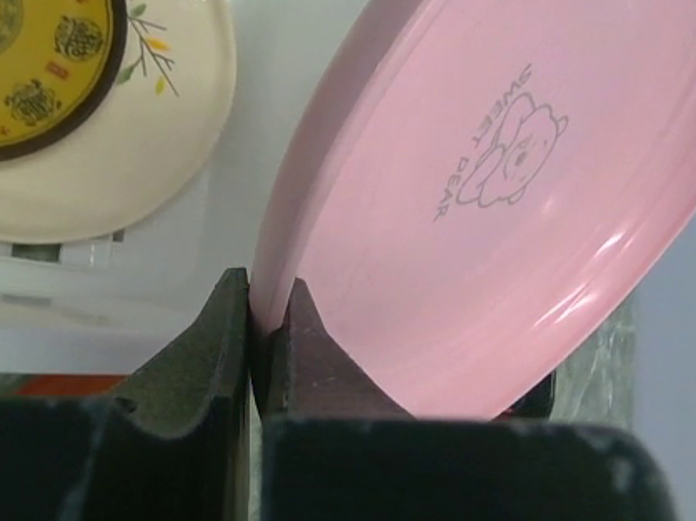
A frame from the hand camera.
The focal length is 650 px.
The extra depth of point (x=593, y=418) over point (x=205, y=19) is 40 centimeters.
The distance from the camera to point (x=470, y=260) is 20 centimeters.
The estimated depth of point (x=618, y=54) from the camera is 18 centimeters.
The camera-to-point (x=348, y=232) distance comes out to 15 centimeters.
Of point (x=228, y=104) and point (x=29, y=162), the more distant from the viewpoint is point (x=228, y=104).
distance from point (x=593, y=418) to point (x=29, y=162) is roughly 66 centimeters
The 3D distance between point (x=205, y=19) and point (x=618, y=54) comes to 25 centimeters.
